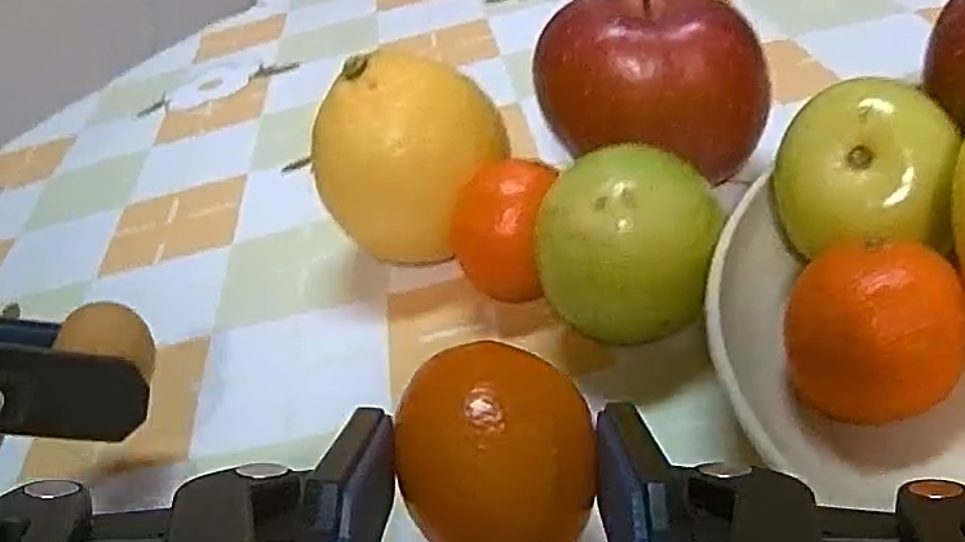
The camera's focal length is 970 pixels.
Operator: I need the width of the green apple seen at 628,227. (Unit: cm)
Robot: 4.0 cm
Operator: What is the Euclidean distance between the red apple seen at 636,65 and the green apple seen at 628,227? (Unit: cm)
Robot: 6.7 cm
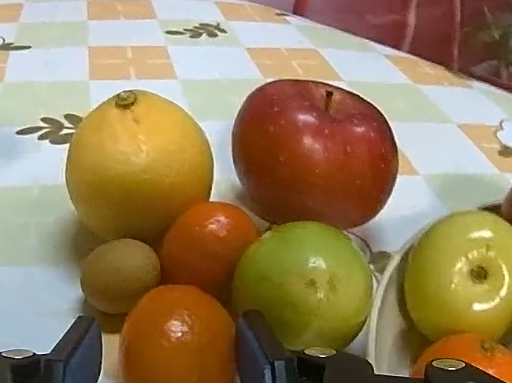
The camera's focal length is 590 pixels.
Operator: I need the width of the lemon seen at 141,160. (Unit: cm)
Robot: 5.4 cm
Operator: What is the Euclidean distance between the red apple seen at 312,149 and the green apple seen at 469,266? (Unit: cm)
Robot: 7.2 cm
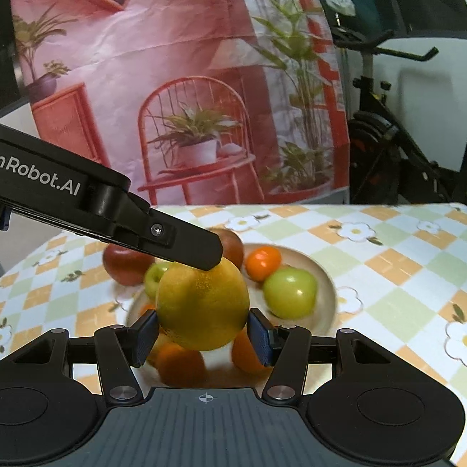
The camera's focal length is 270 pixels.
Operator: What is the Euclidean distance between the bowl seen at 322,322 and the lemon seen at 202,308? (Unit: cm)
Robot: 12.9 cm
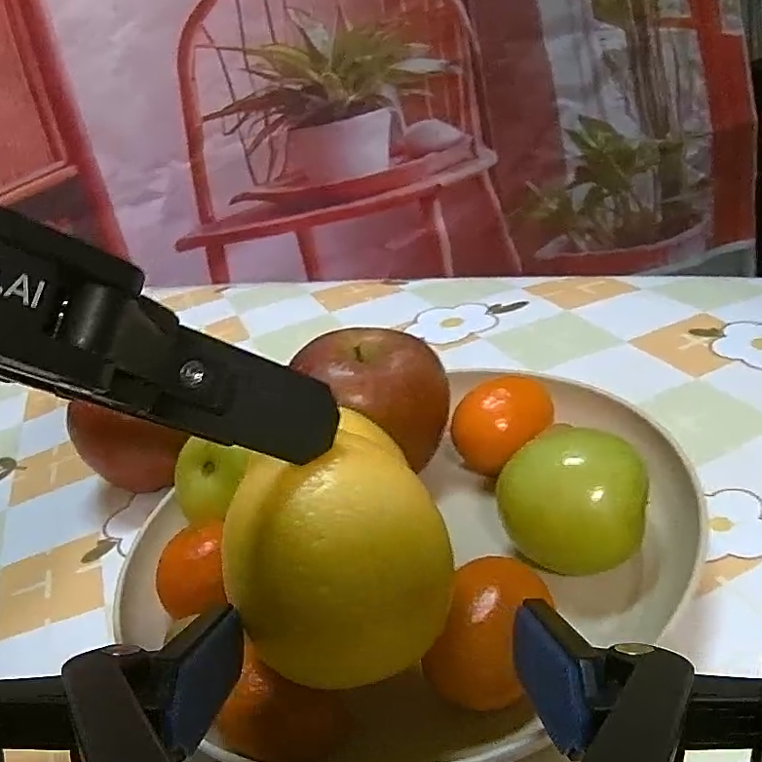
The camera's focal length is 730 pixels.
Operator: What is the Euclidean distance between the red apple seen at 128,451 and the lemon seen at 339,565? (Unit: cm)
Robot: 20.3 cm
